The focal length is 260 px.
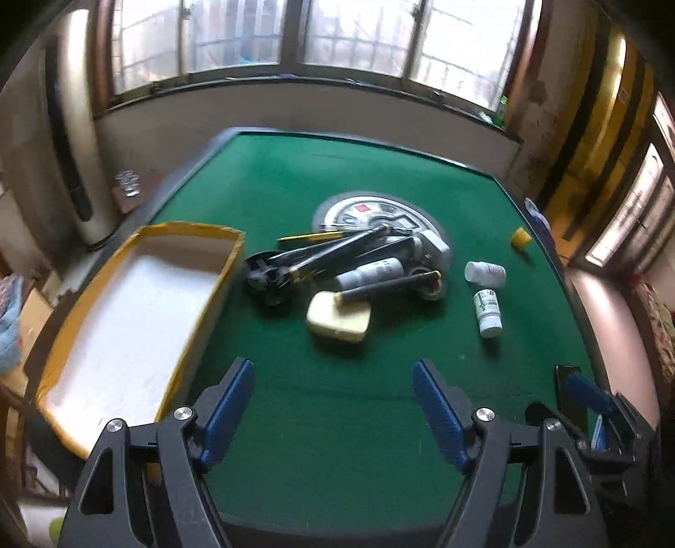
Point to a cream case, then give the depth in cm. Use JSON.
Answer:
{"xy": [340, 317], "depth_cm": 25.8}

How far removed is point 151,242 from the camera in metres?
0.316

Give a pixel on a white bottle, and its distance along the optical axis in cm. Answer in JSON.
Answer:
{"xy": [486, 272], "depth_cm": 31.7}

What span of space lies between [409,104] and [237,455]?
1.440 metres

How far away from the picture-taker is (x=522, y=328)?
287 millimetres

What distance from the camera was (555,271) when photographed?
363 millimetres

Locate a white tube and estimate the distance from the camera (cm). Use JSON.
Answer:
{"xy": [371, 272], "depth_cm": 29.0}

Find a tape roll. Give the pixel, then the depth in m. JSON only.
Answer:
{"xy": [434, 291], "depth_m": 0.300}

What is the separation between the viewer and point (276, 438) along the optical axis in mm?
198

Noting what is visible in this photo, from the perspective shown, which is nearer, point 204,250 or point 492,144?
point 204,250

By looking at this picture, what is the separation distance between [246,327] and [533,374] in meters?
0.358

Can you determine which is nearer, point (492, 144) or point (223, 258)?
point (223, 258)

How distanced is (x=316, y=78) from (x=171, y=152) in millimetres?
935

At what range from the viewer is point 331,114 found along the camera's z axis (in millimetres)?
1139

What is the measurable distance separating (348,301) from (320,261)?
63 millimetres

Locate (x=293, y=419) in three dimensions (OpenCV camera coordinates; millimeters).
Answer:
(-41, 135, 212)

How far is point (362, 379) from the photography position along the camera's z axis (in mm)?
242

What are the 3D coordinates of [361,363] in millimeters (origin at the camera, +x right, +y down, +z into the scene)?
(25, 91, 253)

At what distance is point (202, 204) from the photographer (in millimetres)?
413

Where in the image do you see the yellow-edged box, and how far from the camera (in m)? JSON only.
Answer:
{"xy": [126, 321], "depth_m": 0.234}

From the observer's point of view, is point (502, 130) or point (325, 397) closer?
point (325, 397)

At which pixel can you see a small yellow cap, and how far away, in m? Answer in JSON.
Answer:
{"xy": [520, 239], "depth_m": 0.391}

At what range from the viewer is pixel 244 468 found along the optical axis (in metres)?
0.175
